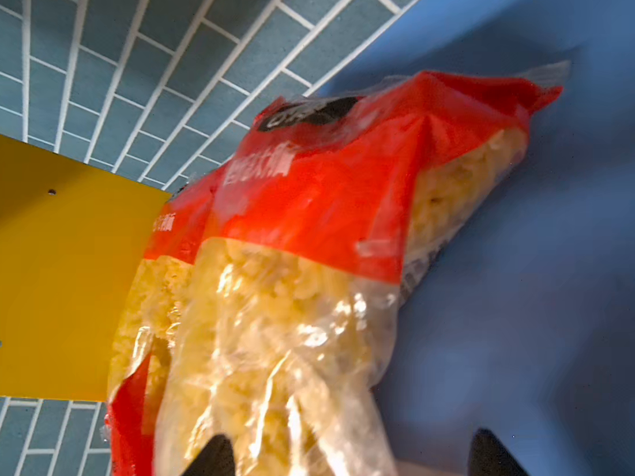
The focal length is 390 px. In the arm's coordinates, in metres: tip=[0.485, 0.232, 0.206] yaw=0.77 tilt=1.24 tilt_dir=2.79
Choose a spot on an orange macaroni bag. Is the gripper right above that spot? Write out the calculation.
Orange macaroni bag: pixel (355, 178)
Going straight down, the gripper lands at: (385, 452)
Gap right in the image: about 0.017 m, after correcting for the viewing angle (in raw pixels, the point is left of the landing spot)
Gap up in the image: about 0.063 m
Image right, in the arm's axes = (cos(yaw), sin(yaw)) = (cos(0.77), sin(0.77)) = (0.718, 0.696)
Image up, in the arm's axes = (-sin(yaw), cos(yaw)) = (-0.696, 0.718)
Move = gap right * image right + gap up * image up = 0.017 * (0.718, 0.696) + 0.063 * (-0.696, 0.718) = (-0.032, 0.057) m
Target = tip + move = (0.485, 0.232) + (-0.032, 0.057) = (0.453, 0.289) m
Length of the move = sqrt((-0.032)^2 + 0.057^2) = 0.065 m
Lined up (within 0.02 m)? 0.065 >= 0.02, so no
